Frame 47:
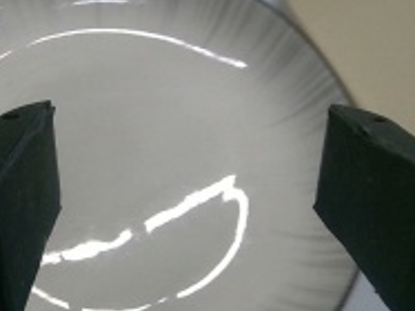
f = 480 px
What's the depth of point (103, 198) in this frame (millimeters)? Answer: 173 millimeters
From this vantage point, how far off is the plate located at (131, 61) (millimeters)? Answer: 205 millimeters
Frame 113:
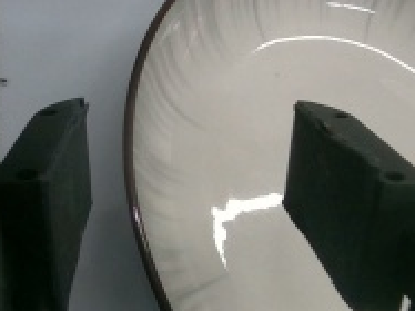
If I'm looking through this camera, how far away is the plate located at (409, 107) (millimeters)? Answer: 189 millimeters
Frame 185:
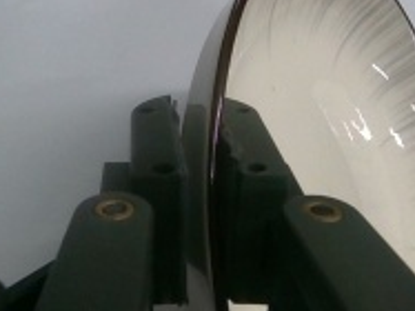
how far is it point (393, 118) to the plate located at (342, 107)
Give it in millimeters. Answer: 23 millimeters
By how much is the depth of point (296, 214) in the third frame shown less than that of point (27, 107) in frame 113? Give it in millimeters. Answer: 61 millimeters
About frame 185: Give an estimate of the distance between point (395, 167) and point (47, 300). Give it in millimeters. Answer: 184 millimeters
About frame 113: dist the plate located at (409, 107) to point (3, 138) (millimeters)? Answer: 146 millimeters
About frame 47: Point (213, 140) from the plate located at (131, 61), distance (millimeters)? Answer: 51 millimeters
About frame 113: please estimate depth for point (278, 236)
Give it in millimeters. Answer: 145 millimeters
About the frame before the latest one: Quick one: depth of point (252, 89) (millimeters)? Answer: 163 millimeters
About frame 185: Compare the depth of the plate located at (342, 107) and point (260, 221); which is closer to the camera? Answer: point (260, 221)
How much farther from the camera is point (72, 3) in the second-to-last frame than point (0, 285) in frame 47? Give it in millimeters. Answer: 87 millimeters
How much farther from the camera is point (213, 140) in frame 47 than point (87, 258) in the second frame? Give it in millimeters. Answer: 64 millimeters
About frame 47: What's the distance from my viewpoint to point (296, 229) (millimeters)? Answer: 177 millimeters
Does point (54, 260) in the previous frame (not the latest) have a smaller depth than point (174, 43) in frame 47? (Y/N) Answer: Y
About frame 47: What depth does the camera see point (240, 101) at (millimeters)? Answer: 204 millimeters
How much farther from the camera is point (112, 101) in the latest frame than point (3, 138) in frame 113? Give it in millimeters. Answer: 38 millimeters
